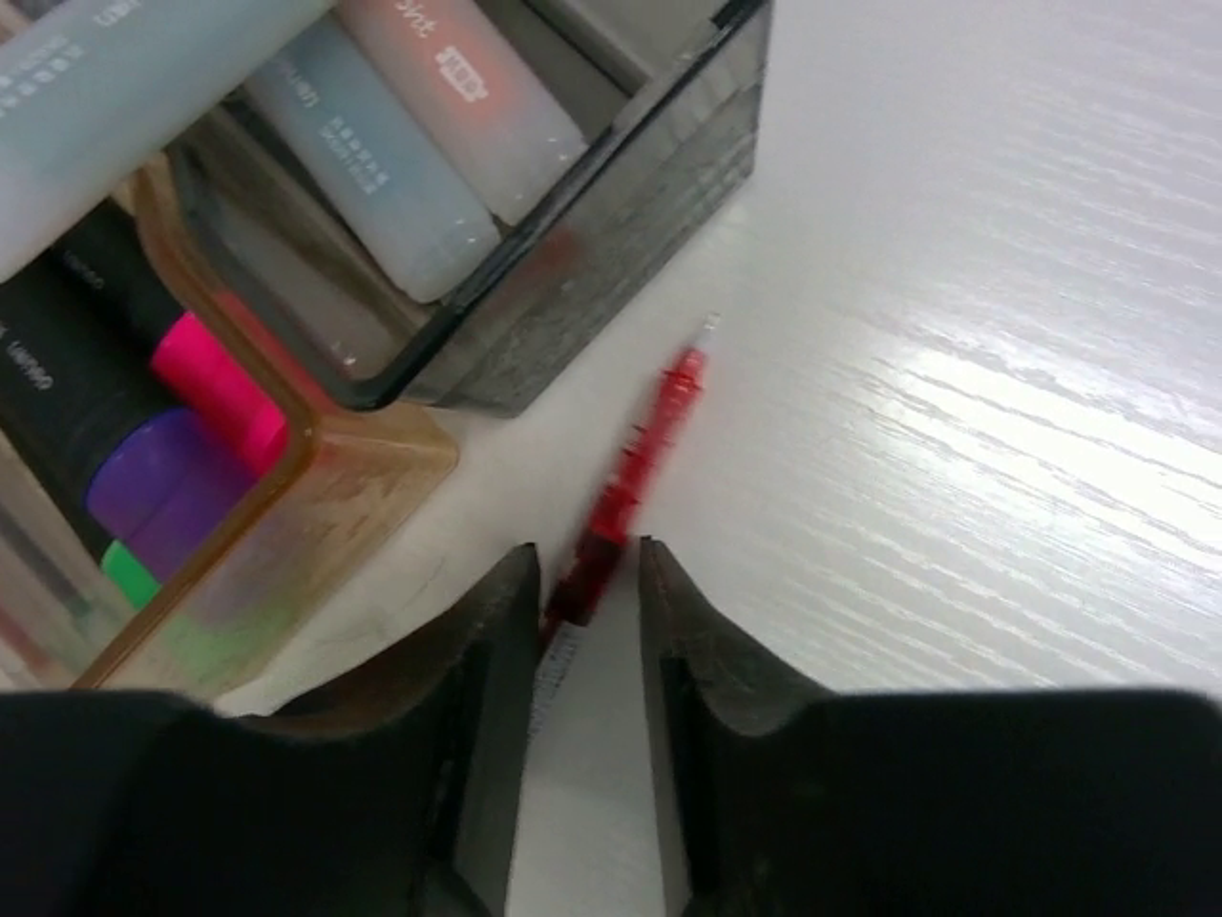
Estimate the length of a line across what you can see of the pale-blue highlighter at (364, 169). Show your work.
Physical span ≈ 2.3 cm
Edge pixels: (328, 199), (419, 126)
Apparent span = √((419 - 328)² + (199 - 126)²) = 117 px
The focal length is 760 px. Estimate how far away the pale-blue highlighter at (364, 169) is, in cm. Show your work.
Distance from the camera = focal length × physical span / apparent span = 760 × 2.3 / 117 = 14.9 cm
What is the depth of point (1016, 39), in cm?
14.5
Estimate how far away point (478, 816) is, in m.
0.09
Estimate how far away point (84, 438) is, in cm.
13.7
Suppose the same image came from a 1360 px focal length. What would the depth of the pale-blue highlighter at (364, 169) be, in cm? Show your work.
Distance from the camera = focal length × physical span / apparent span = 1360 × 2.3 / 117 = 26.7 cm
